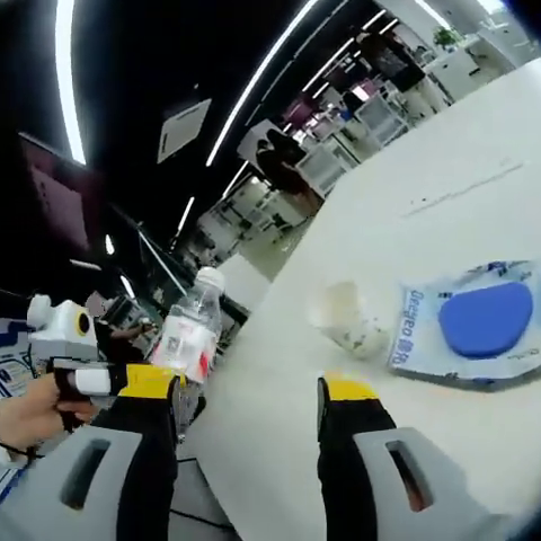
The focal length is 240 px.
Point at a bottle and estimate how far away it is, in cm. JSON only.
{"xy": [185, 348], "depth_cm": 19.9}
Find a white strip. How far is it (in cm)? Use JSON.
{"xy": [258, 73], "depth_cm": 307.6}
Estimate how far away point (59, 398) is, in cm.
16.1
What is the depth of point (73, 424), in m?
0.171
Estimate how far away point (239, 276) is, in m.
2.217
